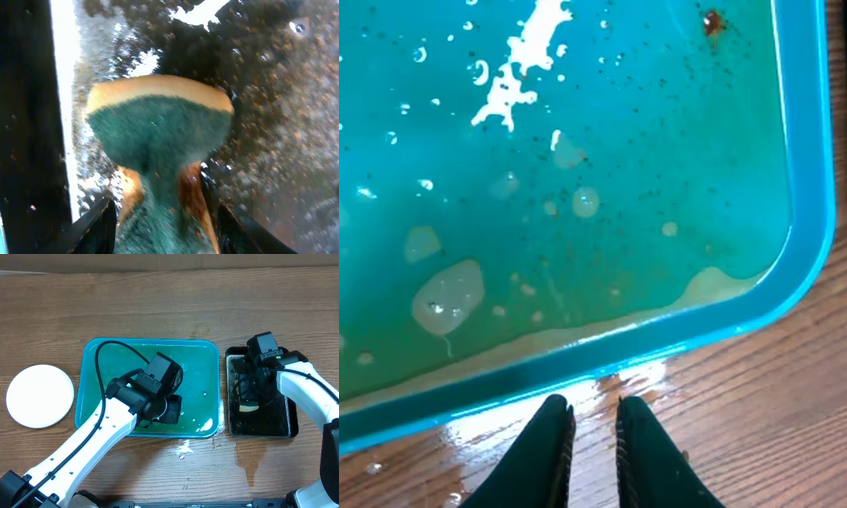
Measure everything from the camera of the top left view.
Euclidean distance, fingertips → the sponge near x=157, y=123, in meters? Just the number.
0.039

